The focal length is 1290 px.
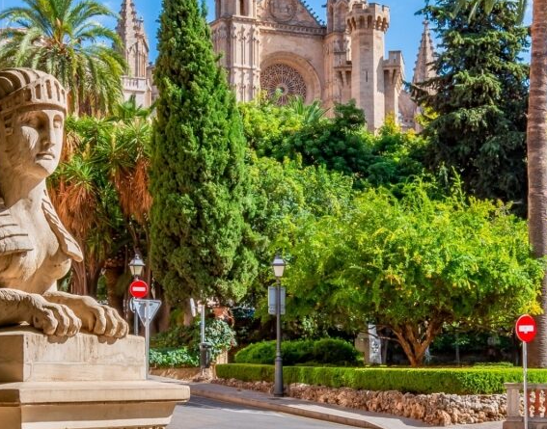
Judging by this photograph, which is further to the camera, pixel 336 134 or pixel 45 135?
pixel 336 134

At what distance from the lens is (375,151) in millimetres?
60484

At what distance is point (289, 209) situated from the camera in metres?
46.4

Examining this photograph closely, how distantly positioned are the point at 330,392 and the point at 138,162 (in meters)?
16.3

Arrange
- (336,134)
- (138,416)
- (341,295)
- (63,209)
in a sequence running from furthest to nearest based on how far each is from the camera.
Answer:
(336,134) → (63,209) → (341,295) → (138,416)

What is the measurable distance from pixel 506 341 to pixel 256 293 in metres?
9.39

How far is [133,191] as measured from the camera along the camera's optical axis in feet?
156

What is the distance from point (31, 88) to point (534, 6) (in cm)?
2908

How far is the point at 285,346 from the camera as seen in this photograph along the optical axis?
38.8 meters

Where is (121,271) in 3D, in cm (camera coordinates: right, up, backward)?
(-629, -234, -5352)

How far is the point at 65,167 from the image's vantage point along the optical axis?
4728 cm

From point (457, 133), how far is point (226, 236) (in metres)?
15.5

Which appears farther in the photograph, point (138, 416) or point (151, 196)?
point (151, 196)

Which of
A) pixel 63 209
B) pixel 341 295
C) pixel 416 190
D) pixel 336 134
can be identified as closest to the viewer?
pixel 341 295

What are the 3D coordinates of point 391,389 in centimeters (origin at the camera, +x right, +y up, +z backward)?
(290, -432, -3215)

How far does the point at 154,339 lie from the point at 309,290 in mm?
11936

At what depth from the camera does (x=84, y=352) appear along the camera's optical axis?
468cm

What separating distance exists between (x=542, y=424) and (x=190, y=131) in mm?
18683

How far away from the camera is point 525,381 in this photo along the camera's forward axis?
2781 centimetres

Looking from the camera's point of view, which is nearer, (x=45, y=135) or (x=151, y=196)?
(x=45, y=135)

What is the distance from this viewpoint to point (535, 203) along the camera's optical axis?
3284cm

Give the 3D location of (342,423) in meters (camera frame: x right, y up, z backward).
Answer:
(1.61, -4.84, -30.21)

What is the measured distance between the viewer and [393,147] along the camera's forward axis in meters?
60.9
